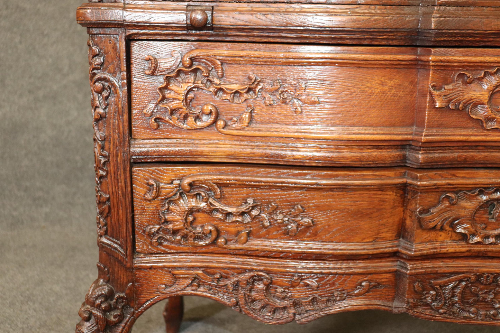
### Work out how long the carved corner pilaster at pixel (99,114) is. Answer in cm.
approximately 31.2 centimetres

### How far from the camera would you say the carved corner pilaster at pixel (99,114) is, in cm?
approximately 113.8 centimetres

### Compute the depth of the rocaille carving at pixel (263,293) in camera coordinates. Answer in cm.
approximately 117.6 centimetres

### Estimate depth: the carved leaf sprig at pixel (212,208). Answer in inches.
approximately 45.4 inches

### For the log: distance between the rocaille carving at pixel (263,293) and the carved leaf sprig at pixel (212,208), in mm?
approximately 149 millimetres

